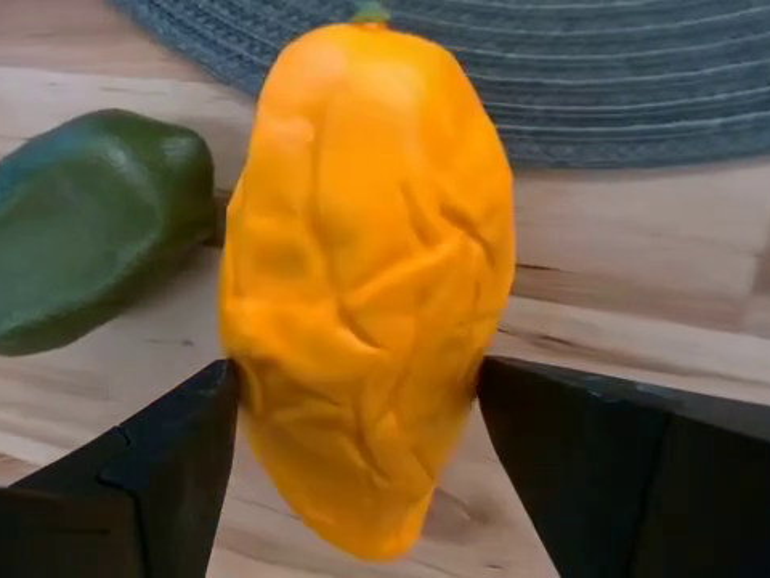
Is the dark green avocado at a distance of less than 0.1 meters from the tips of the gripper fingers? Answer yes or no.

yes

